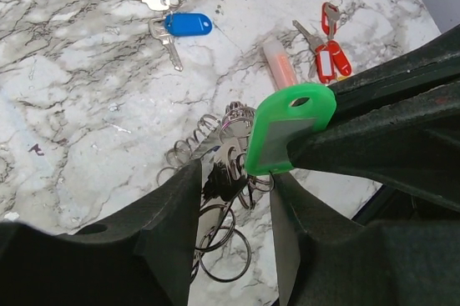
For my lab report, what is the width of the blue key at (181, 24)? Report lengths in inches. The blue key at (181, 24) measures 0.8 inches across.
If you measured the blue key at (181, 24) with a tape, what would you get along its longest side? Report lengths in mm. The estimated length of the blue key at (181, 24) is 47 millimeters.
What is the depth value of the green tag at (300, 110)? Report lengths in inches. Seen from the camera, the green tag at (300, 110) lies at a depth of 3.3 inches.
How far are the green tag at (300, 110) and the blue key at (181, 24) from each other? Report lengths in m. The distance separating the green tag at (300, 110) and the blue key at (181, 24) is roughly 0.250 meters.
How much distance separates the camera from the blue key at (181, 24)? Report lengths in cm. The blue key at (181, 24) has a depth from the camera of 30.4 centimeters.
